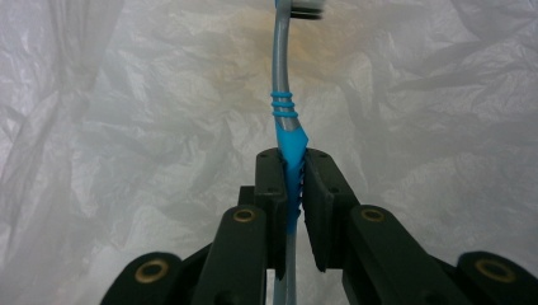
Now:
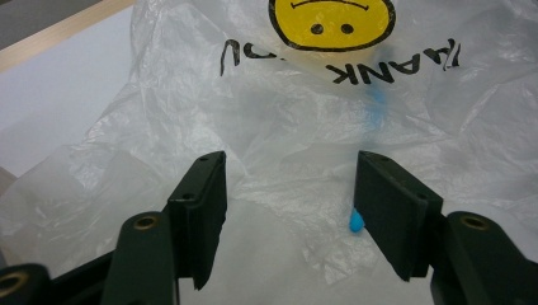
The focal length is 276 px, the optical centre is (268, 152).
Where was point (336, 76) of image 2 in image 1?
moved
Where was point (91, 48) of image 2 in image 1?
out of view
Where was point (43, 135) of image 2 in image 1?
out of view
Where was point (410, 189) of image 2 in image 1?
on the gripper
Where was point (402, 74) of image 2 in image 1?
moved
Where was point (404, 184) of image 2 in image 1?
on the gripper
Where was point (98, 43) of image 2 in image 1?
out of view
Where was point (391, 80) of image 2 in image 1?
moved
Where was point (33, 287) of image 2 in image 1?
on the gripper
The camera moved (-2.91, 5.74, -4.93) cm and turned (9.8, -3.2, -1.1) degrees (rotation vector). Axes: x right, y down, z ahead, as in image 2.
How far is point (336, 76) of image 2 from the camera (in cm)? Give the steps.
Same point in image 1: it moved, so can't triangulate
Depth ≈ 24.9 cm
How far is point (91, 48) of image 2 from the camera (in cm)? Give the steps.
Same point in image 1: out of view, so can't triangulate
Depth ≈ 30.8 cm
